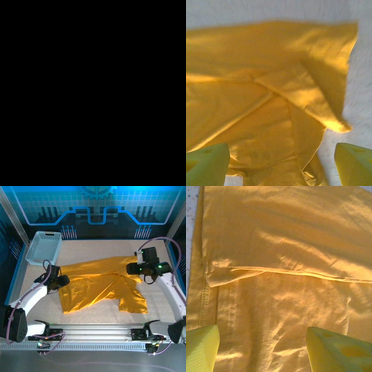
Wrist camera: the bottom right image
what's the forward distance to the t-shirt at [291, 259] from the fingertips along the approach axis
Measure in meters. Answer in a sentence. The fingertips would come level with the t-shirt at [291, 259] after a forward move of 0.104 meters.
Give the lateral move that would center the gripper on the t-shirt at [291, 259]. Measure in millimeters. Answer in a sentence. Taken left-right from the claw, the t-shirt at [291, 259] is located 34 millimeters right.
